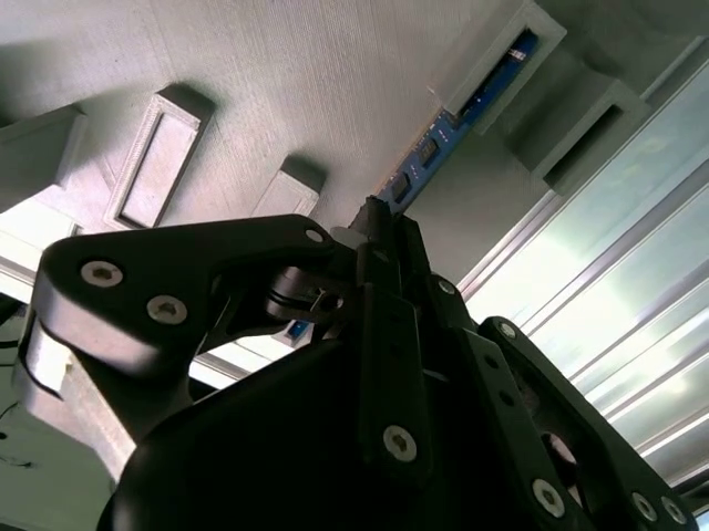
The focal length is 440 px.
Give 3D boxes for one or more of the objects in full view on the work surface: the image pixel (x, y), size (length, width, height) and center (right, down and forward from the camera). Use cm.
gray plastic block: [597, 113], [3.5, 1.7, 2.6], [7.1, -4.5, 14.3] cm

